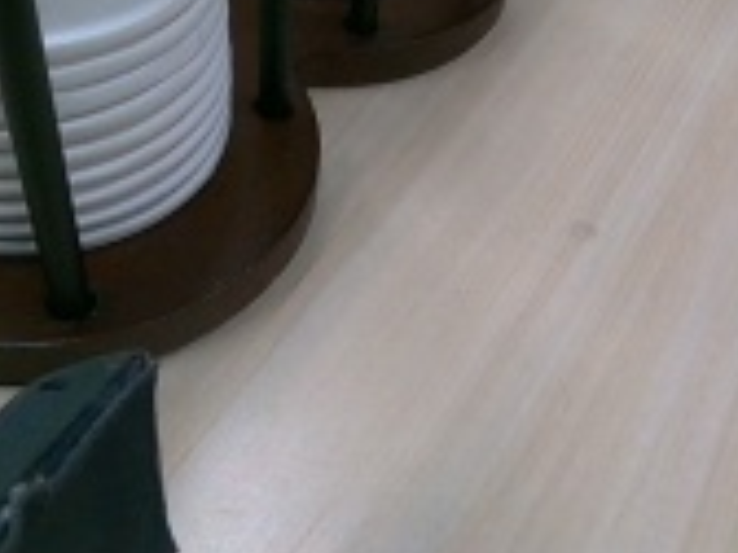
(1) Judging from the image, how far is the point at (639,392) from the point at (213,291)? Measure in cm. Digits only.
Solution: 8
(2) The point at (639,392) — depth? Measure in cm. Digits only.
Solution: 18
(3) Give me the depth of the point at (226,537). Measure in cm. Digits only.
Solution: 15
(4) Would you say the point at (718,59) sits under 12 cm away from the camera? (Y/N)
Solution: N
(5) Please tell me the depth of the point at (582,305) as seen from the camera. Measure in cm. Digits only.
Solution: 20
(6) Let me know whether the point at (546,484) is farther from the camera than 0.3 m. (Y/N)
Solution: N
